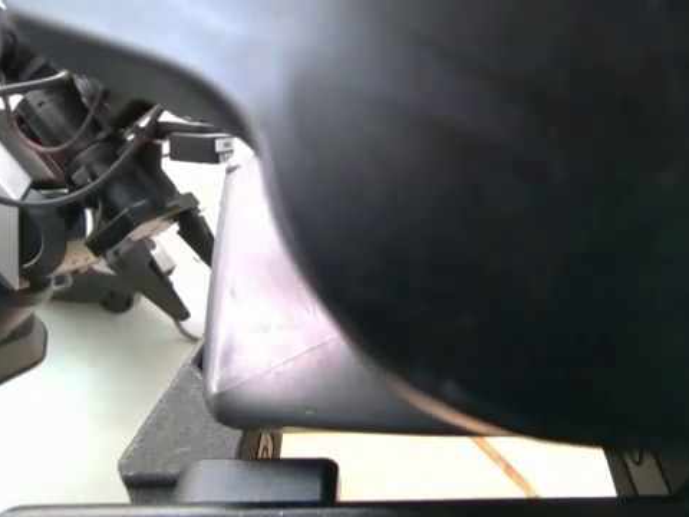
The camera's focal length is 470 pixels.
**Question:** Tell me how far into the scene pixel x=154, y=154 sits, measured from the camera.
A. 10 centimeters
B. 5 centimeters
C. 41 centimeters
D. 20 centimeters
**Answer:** C

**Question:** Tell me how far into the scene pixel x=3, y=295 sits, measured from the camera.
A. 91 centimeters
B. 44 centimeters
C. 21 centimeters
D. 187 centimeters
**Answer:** B

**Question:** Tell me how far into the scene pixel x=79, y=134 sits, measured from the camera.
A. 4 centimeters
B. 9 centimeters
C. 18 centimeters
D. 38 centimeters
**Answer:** D

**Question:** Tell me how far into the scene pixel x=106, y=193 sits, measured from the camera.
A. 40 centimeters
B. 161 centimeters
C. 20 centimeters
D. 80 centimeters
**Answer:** A

